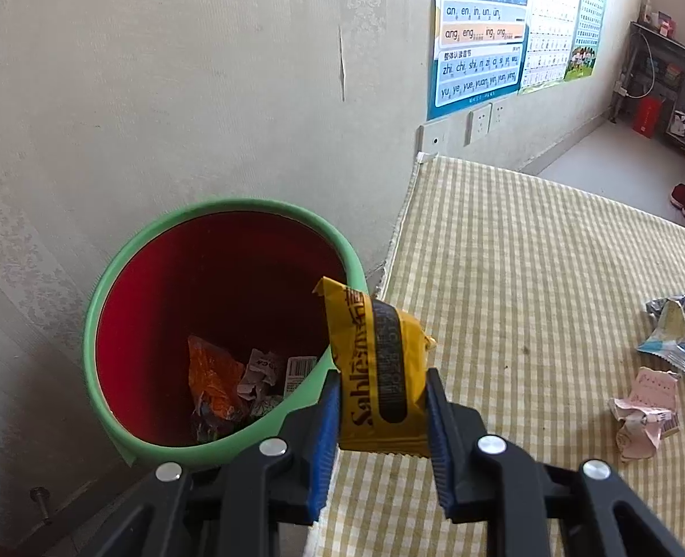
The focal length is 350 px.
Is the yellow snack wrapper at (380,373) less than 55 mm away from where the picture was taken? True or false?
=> False
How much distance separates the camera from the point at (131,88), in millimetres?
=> 274 mm
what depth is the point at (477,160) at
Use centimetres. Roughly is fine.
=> 82 cm
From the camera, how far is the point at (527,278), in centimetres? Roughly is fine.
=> 27 cm
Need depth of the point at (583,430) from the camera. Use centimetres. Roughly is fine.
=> 18 cm
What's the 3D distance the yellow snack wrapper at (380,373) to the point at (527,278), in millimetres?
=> 218 mm
